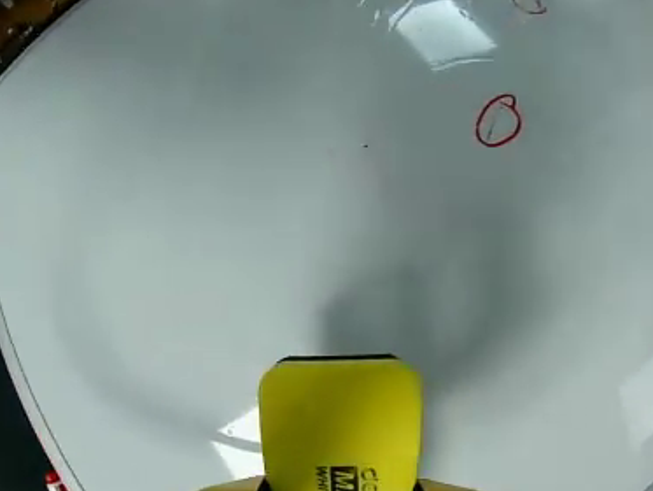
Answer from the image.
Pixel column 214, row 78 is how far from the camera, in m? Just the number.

0.199

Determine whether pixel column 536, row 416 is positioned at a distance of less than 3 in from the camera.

no

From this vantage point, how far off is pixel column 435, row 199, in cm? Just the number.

17.8

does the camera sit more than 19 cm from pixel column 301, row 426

no

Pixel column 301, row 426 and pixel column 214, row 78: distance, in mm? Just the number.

195

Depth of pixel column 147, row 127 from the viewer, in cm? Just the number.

19.8

